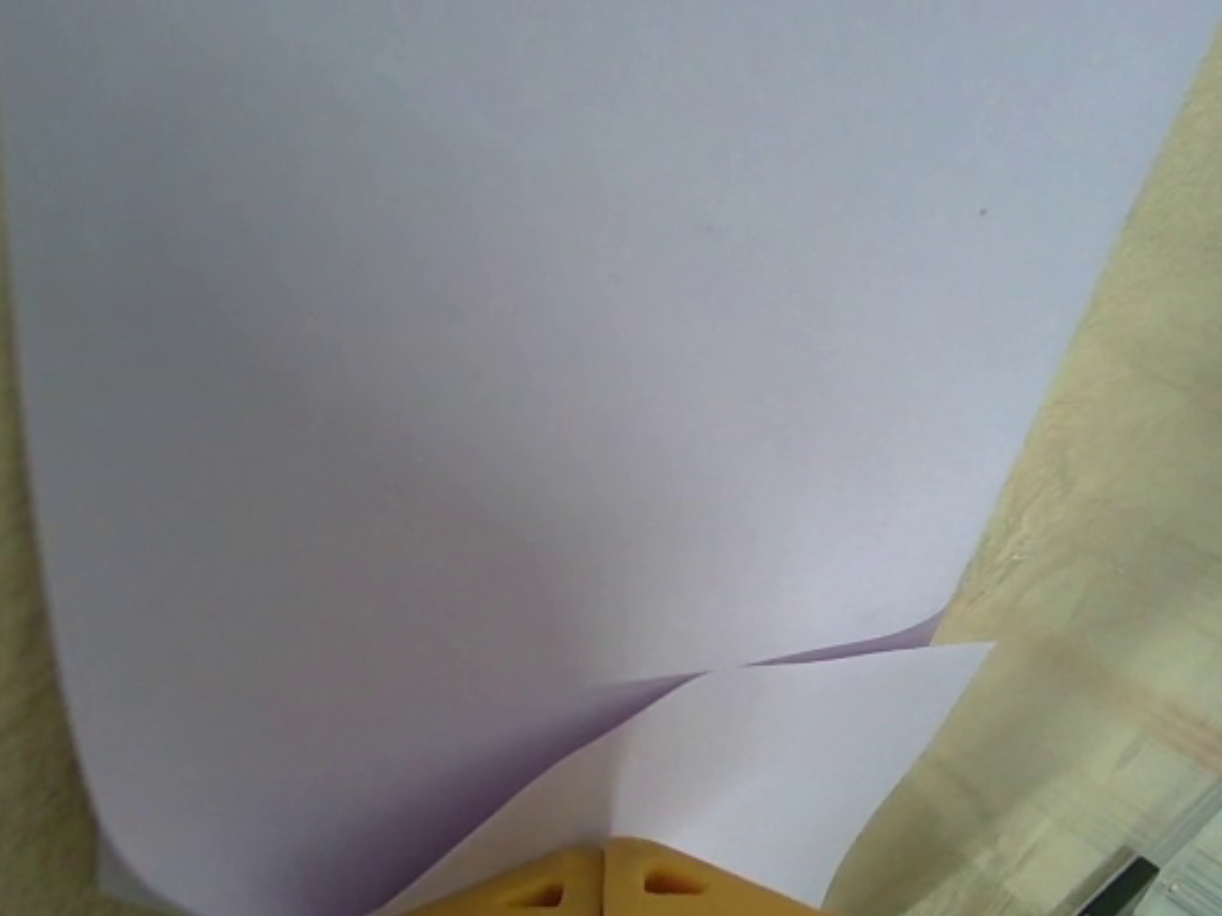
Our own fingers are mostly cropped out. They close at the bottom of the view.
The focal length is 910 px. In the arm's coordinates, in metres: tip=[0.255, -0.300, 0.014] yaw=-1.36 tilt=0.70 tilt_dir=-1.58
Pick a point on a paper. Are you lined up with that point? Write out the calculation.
Paper: pixel (506, 365)
Where the gripper would land if lowered straight down: (586, 872)
Error right in the picture ≈ -0.008 m
Error up in the picture ≈ 0.059 m
Picture right, in the arm's axes = (cos(yaw), sin(yaw)) = (cos(-1.36), sin(-1.36)) = (0.209, -0.978)
Picture up, in the arm's axes = (-sin(yaw), cos(yaw)) = (0.978, 0.209)
Move = error right × picture right + error up × picture up = -0.008 × (0.209, -0.978) + 0.059 × (0.978, 0.209) = (0.056, 0.020) m
New position = tip + move = (0.255, -0.300) + (0.056, 0.020) = (0.311, -0.280) m
Length of the move = √(0.056² + 0.020²) = 0.059 m
Lined up (within 0.02 m)? 0.059 ≥ 0.02, so no
